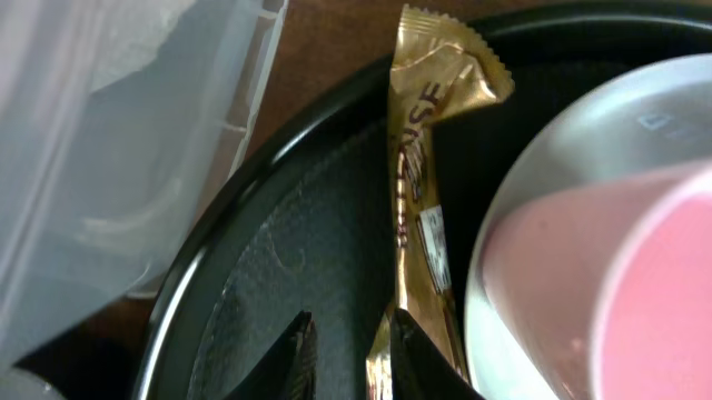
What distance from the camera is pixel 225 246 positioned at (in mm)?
133

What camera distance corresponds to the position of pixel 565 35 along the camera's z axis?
137mm

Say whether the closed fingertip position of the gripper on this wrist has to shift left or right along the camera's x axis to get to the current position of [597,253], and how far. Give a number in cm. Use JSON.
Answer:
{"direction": "right", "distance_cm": 4.7}

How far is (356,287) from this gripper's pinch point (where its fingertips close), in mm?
51

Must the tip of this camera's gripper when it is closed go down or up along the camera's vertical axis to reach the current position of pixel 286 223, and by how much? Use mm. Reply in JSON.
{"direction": "up", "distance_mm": 25}

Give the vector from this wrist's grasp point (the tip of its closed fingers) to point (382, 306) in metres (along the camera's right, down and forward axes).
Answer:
(0.011, 0.009, 0.052)

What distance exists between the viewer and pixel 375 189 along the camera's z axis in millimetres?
146

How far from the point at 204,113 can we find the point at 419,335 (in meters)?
0.117

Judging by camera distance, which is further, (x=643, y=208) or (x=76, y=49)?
(x=76, y=49)

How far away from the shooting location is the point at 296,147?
0.130 metres

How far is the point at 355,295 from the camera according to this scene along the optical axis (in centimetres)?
14.7

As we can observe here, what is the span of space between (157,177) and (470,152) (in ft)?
0.408

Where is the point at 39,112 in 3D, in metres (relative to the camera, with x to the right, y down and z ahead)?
(-0.123, -0.034, 0.138)

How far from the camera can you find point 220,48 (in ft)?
0.461

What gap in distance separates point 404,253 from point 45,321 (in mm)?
145

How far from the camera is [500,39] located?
134 millimetres

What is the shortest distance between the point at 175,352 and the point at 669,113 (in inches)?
8.18

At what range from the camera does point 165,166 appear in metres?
0.140

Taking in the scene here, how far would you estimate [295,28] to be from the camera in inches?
5.80

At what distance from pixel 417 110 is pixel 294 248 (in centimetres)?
7.3

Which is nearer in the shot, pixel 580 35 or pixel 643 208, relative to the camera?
pixel 643 208

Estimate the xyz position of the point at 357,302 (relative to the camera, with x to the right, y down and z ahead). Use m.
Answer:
(0.000, 0.041, 0.147)

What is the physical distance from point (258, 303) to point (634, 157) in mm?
160

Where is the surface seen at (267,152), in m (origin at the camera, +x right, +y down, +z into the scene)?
(-0.032, -0.017, 0.128)
